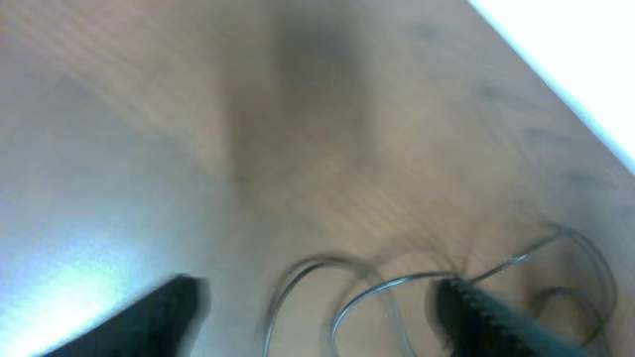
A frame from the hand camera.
Prompt: How far off is the surface at x=190, y=198 from whoever took this picture?
Response: 26.1 cm.

Prompt: What is the distance between the camera and the surface at x=490, y=227?
Response: 38.8 cm.

Prompt: What is the depth value of the surface at x=308, y=45?
Response: 30.4 cm.

Prompt: closest to cam between the surface at x=51, y=199 and the surface at x=594, y=229?
Response: The surface at x=51, y=199.

Prompt: From this vantage point, how far off is the surface at x=245, y=124?
Response: 27.9 cm.

Prompt: What's the depth of the surface at x=204, y=144 in this frame?
Response: 26.7 cm.

Prompt: Next, the distance between the surface at x=51, y=199 and the surface at x=190, y=198.
Response: 9.3 cm.

